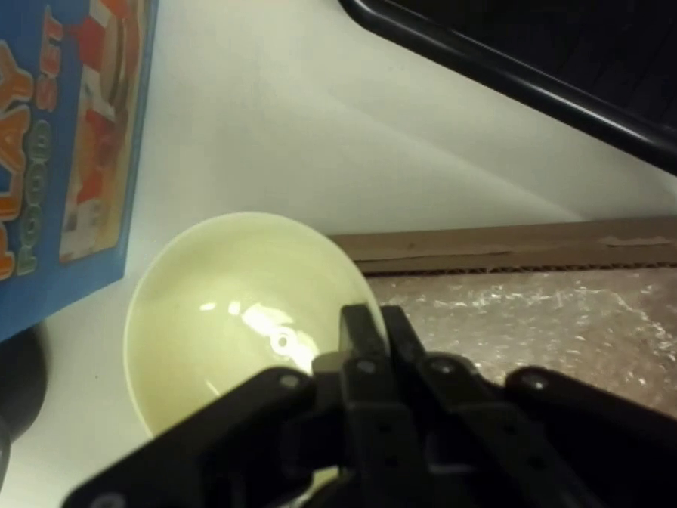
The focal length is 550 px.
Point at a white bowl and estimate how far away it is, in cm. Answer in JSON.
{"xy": [249, 284], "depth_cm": 19.0}
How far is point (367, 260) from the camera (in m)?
0.241
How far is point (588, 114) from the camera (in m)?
0.242
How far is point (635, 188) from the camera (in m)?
0.274
